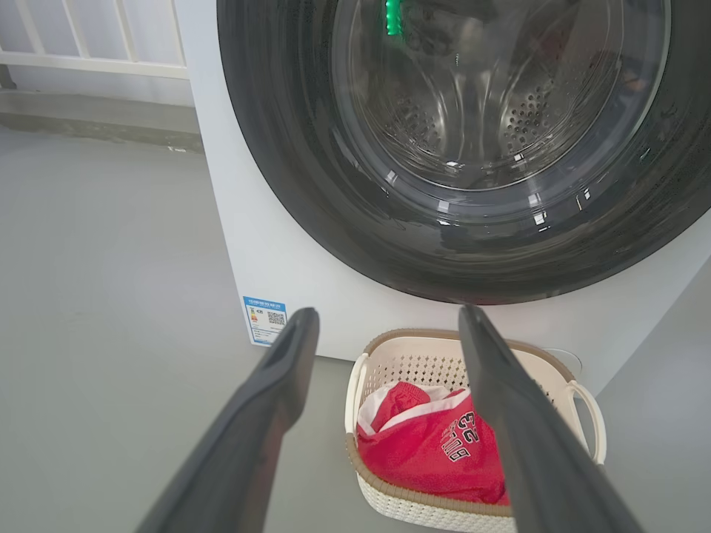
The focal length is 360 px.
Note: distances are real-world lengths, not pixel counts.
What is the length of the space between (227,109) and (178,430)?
0.46 m

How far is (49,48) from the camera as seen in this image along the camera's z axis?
121.1 centimetres

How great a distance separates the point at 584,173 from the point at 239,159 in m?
0.39

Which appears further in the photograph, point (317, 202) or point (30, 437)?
point (30, 437)

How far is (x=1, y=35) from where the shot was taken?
3.972 ft

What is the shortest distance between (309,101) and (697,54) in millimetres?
339

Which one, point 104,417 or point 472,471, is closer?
point 472,471

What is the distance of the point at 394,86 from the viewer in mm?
388

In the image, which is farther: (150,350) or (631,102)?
(150,350)

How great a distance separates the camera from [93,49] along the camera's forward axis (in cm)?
118.7

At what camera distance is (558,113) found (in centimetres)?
35.4

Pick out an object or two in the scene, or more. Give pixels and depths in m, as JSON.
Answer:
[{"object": "washing machine door", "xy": [284, 148], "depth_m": 0.378}]

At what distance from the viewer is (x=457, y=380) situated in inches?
21.53

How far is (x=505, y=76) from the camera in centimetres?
35.4

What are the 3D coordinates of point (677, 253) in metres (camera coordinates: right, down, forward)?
(0.368, -0.014, 0.379)

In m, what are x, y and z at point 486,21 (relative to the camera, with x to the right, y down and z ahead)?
(0.125, -0.236, 0.328)

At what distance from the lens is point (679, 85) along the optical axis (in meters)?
0.27

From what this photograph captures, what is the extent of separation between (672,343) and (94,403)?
3.568 feet
